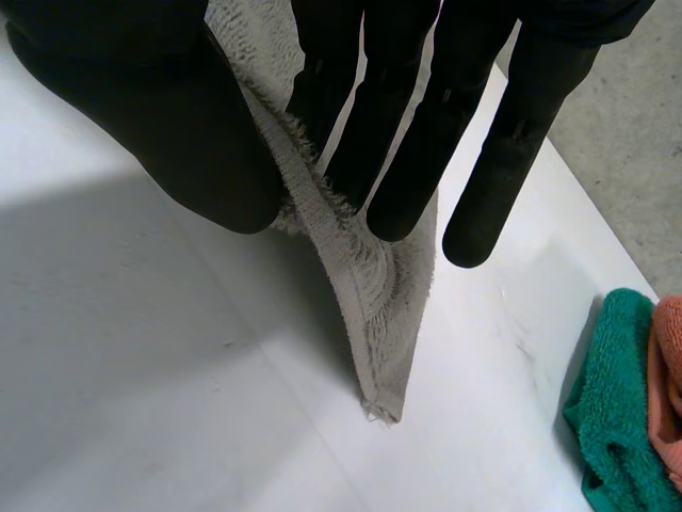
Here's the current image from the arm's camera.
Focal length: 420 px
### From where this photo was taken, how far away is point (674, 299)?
approximately 30.0 cm

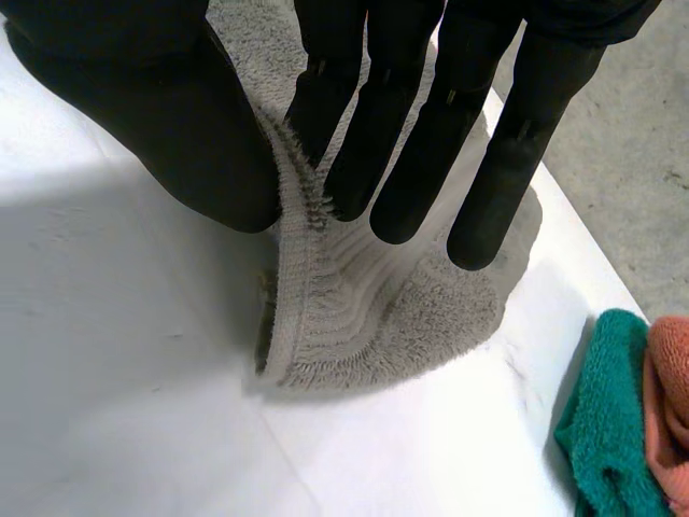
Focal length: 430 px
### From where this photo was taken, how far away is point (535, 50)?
approximately 10.0 cm

